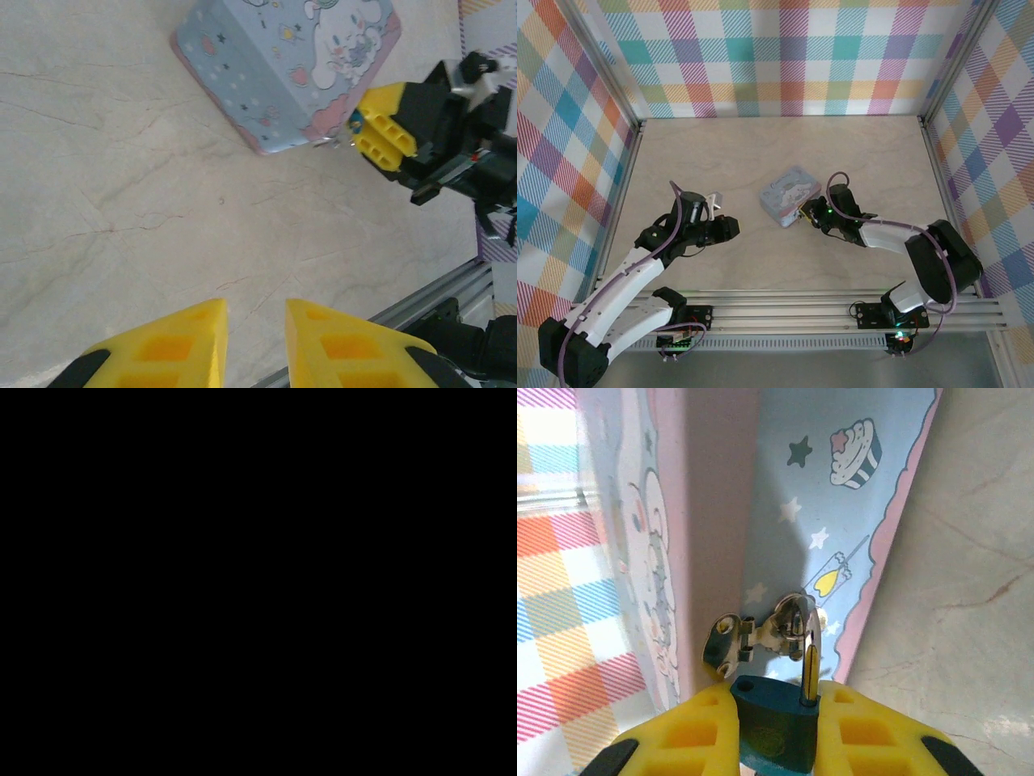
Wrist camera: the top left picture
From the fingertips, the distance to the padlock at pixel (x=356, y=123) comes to 8.5 inches.
